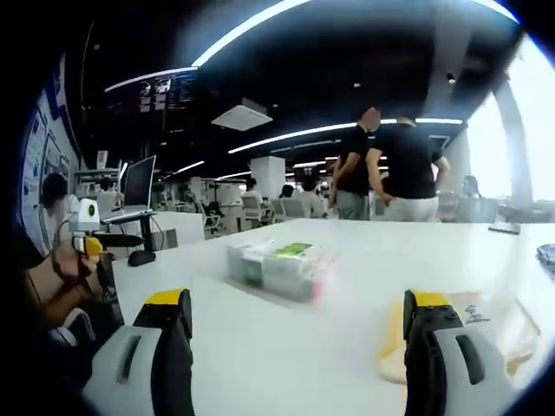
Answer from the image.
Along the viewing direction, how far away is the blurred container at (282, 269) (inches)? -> 11.9 in
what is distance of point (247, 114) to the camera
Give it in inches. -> 118.3 in
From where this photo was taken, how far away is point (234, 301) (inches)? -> 10.8 in
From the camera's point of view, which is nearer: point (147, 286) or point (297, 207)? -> Point (147, 286)
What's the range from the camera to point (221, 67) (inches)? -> 73.0 in
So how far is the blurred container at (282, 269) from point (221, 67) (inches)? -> 112.1 in
